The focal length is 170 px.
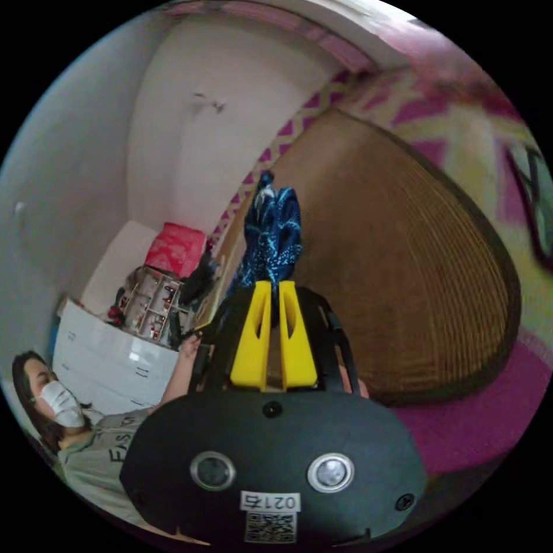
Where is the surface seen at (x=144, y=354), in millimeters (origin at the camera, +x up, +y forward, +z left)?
(-1176, 1909, 2032)

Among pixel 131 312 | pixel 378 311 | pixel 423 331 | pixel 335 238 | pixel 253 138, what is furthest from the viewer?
pixel 131 312

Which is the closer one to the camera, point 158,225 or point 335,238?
point 335,238

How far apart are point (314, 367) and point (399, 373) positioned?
0.136 metres

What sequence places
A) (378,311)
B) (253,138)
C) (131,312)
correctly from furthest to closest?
(131,312) → (253,138) → (378,311)

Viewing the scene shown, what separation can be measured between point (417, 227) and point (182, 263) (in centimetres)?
323.5

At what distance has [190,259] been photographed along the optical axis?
285.0cm

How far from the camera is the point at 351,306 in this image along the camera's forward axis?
0.212m

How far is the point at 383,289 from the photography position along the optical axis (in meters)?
0.180

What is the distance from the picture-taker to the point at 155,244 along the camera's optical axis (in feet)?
8.882

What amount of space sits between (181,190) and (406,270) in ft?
9.809

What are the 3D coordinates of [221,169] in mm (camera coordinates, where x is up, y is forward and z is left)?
(1402, 1860, 713)

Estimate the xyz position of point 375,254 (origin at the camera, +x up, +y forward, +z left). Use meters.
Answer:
(0.031, 0.211, -0.139)

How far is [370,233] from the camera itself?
9.13 inches

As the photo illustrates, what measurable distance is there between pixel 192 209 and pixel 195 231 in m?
0.552

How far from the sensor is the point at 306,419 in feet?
0.129

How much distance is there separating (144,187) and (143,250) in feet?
4.295

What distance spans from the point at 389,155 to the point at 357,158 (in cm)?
11.7

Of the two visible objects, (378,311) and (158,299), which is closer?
(378,311)

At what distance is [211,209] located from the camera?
250.2 cm

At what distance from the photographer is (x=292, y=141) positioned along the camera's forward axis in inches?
56.23

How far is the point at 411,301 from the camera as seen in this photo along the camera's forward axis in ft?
0.472
